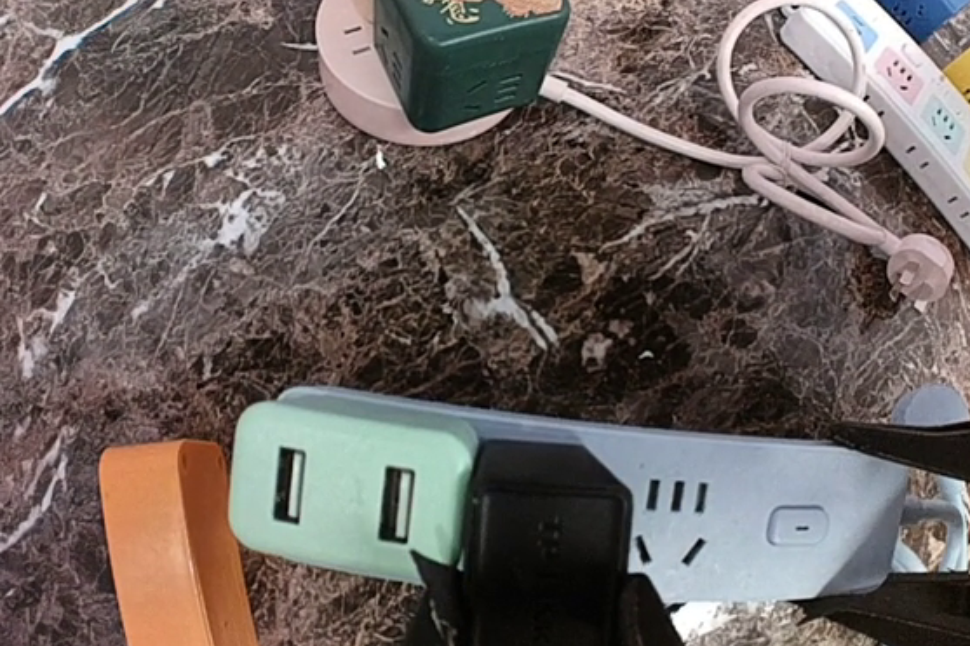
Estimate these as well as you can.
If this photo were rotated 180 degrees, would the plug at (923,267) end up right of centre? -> no
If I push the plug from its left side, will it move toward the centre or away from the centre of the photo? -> away from the centre
